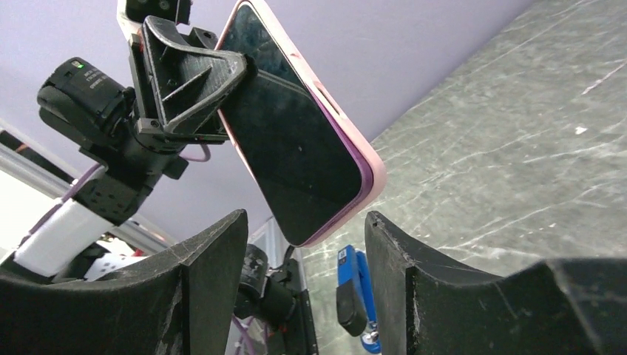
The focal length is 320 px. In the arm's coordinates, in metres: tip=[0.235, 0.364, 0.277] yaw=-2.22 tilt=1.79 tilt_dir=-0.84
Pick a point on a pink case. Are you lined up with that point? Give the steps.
Pink case: pixel (312, 79)
Where the gripper would land if lowered vertically: below the image
Gap right in the image ≈ 0.032 m
Gap up in the image ≈ 0.052 m
Image right, in the arm's axes = (cos(yaw), sin(yaw)) = (cos(-2.22), sin(-2.22)) = (-0.605, -0.797)
Image up, in the arm's axes = (-sin(yaw), cos(yaw)) = (0.797, -0.605)
Move = gap right × image right + gap up × image up = 0.032 × (-0.605, -0.797) + 0.052 × (0.797, -0.605) = (0.022, -0.057) m
Goal = tip + move = (0.235, 0.364) + (0.022, -0.057) = (0.257, 0.307) m
Distance to move = √(0.022² + (-0.057)²) = 0.061 m
Lined up (within 0.02 m)? 0.061 ≥ 0.02, so no
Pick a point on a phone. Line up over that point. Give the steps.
Phone: pixel (312, 160)
Where the gripper would land if lowered vertically: below the image
Gap right in the image ≈ 0.009 m
Gap up in the image ≈ 0.032 m
Image right, in the arm's axes = (cos(yaw), sin(yaw)) = (cos(-2.22), sin(-2.22)) = (-0.605, -0.797)
Image up, in the arm's axes = (-sin(yaw), cos(yaw)) = (0.797, -0.605)
Move = gap right × image right + gap up × image up = 0.009 × (-0.605, -0.797) + 0.032 × (0.797, -0.605) = (0.020, -0.027) m
Goal = tip + move = (0.235, 0.364) + (0.020, -0.027) = (0.255, 0.337) m
Distance to move = √(0.020² + (-0.027)²) = 0.034 m
Lined up before the move (within 0.02 m)? 0.034 ≥ 0.02, so no
